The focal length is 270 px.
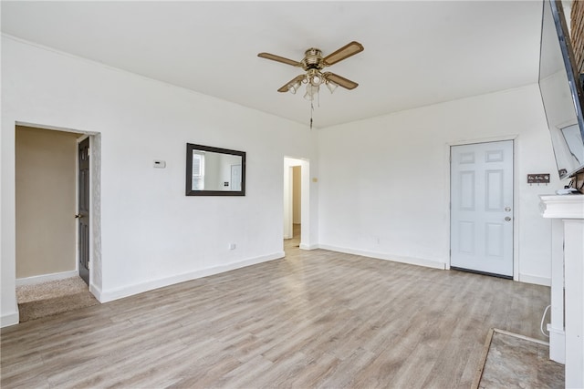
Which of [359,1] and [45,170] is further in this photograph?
[45,170]

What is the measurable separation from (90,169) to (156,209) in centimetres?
91

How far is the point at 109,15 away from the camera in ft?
7.80

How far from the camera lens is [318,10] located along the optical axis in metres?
2.30

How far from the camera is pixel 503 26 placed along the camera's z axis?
2529mm

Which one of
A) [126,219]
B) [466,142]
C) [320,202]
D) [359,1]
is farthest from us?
[320,202]

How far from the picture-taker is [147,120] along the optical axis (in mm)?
3611

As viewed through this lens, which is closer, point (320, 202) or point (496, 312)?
point (496, 312)

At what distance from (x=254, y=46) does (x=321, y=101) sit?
1906mm

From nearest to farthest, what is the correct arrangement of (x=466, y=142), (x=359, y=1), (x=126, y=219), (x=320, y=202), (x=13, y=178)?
(x=359, y=1)
(x=13, y=178)
(x=126, y=219)
(x=466, y=142)
(x=320, y=202)

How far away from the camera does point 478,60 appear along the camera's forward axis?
3.17 meters

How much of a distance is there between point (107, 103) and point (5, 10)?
1097mm

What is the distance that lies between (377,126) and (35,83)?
5.08 m

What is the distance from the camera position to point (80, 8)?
2.29m

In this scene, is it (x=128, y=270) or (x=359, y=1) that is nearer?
(x=359, y=1)

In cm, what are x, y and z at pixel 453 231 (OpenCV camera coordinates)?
(272, 63, 460)

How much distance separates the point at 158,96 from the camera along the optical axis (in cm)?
372

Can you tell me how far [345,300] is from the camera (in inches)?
130

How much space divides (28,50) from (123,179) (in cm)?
154

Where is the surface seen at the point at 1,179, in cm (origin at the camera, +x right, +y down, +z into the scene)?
(-277, -15, 261)

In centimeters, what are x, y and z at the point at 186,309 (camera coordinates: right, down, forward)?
(-117, 128, 304)

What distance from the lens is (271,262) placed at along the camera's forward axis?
200 inches

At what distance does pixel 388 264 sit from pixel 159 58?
15.4 ft
